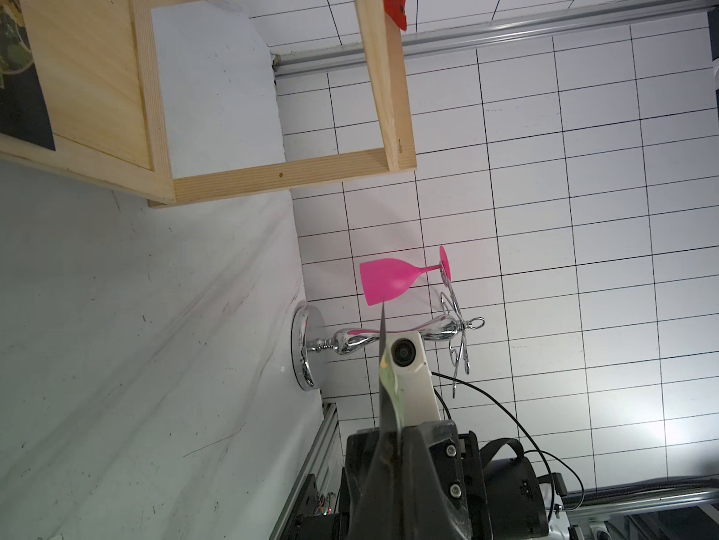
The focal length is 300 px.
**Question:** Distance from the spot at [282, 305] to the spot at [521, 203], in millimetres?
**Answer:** Looks like 532 mm.

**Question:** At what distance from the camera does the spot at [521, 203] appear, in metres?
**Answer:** The camera is 0.632 m from the spot at [521, 203].

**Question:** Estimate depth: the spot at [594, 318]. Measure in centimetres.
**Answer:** Somewhere near 61.5 cm.

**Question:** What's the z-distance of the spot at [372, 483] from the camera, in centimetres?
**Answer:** About 7.0 cm from the camera.

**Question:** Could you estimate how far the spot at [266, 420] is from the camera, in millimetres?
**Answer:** It's roughly 433 mm from the lens.

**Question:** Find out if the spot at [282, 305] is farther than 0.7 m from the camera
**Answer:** No.

